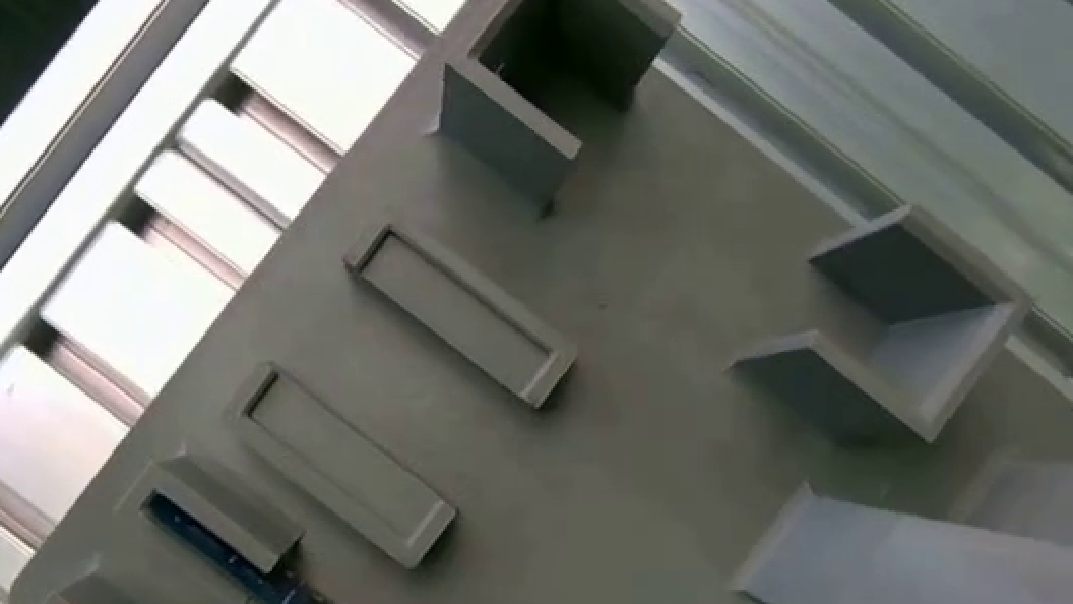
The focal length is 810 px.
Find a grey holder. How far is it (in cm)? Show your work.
Position in the image: (939, 310)
Edges: (817, 424), (953, 235)
Apparent span = √((953 − 817)² + (424 − 235)²) = 233 px
Real span ≈ 5.1 cm
Distance from the camera = focal length × real span / apparent span = 810 × 5.1 / 233 = 17.7 cm
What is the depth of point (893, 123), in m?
0.208
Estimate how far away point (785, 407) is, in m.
0.200
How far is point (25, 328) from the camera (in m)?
0.204
